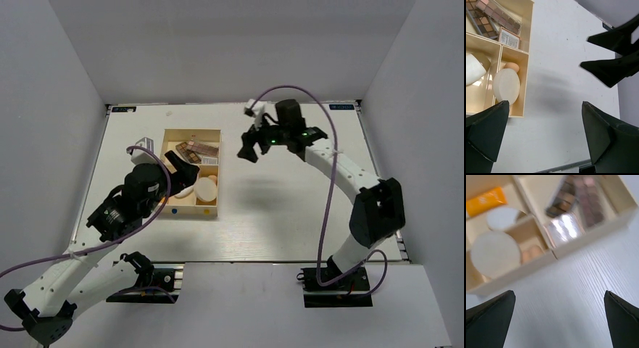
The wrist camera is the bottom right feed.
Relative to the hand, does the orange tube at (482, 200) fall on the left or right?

left

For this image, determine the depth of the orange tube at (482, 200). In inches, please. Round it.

15

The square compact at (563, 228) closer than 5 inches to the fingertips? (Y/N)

N

